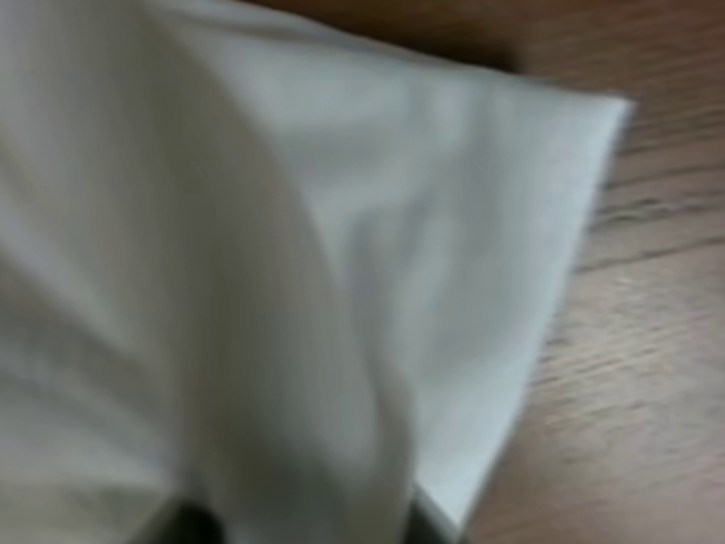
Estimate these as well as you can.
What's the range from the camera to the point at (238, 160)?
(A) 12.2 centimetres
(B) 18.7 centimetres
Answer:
(A)
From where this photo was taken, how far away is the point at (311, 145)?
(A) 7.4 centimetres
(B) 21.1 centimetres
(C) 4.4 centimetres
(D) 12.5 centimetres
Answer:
(D)
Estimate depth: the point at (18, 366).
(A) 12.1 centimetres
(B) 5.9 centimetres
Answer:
(A)
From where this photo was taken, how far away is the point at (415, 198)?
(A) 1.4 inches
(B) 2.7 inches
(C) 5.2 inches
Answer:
(C)
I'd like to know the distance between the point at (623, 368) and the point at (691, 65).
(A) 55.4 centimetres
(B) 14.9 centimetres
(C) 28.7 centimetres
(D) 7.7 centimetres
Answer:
(D)
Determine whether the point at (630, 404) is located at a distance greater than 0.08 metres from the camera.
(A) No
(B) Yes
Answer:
(B)
